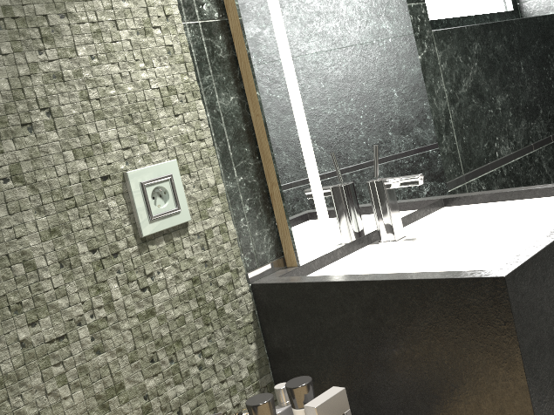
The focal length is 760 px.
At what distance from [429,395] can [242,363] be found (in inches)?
16.5

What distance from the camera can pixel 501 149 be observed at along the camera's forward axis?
2567 mm

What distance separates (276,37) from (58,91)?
1.81 feet

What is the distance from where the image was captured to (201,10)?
65.1 inches

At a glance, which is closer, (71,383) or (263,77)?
(71,383)

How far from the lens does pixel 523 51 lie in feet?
9.07

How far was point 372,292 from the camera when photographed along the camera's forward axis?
4.79 feet

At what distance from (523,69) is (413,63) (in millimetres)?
814

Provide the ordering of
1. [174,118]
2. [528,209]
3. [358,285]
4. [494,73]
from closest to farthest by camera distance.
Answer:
[358,285] → [174,118] → [528,209] → [494,73]

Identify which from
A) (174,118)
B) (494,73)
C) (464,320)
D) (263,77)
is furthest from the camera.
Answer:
(494,73)

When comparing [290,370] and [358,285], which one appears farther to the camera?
[290,370]

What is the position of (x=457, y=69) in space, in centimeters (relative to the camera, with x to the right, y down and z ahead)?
(59, -45, 241)

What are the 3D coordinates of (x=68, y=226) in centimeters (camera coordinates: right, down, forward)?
(-37, 3, 139)

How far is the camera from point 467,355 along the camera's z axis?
135 centimetres

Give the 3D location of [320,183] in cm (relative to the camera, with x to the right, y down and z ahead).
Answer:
(11, -6, 181)

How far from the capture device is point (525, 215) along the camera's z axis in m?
2.01

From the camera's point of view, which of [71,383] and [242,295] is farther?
[242,295]

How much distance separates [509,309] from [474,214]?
83cm

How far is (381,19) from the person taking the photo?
2.05 metres

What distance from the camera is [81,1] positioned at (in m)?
1.44

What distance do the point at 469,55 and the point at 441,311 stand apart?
1.35m

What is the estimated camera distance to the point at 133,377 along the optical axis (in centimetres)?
146

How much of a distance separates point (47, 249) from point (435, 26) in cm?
178
